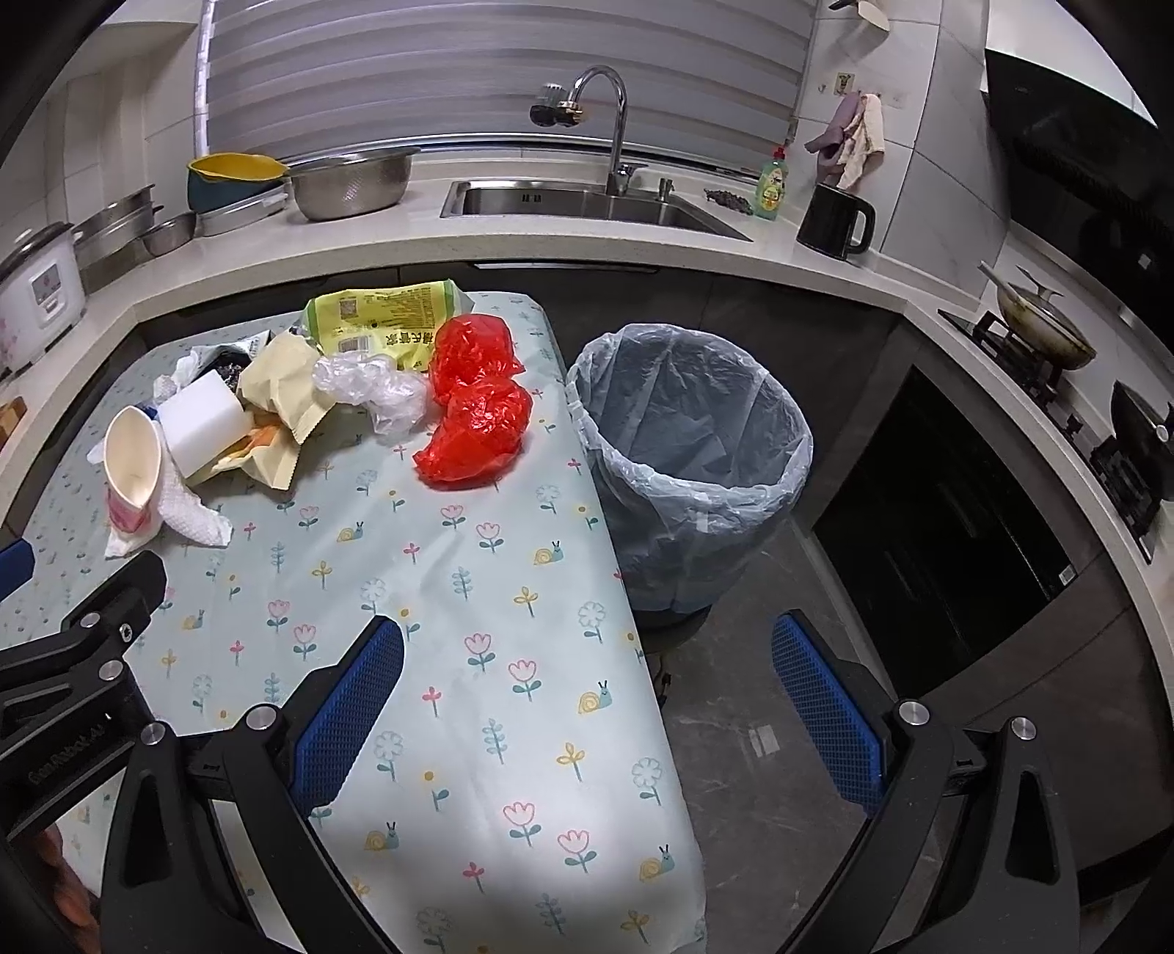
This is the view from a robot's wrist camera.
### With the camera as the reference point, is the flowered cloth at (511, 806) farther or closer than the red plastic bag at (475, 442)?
Closer

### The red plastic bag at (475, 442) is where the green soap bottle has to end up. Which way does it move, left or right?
Left

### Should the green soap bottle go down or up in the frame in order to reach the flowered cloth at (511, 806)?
Down

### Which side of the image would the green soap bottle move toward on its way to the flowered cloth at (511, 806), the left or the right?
Left

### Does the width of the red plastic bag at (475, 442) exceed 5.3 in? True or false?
False

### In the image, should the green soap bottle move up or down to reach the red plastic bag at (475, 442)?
Down

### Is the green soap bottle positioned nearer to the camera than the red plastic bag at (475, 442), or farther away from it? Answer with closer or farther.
Farther

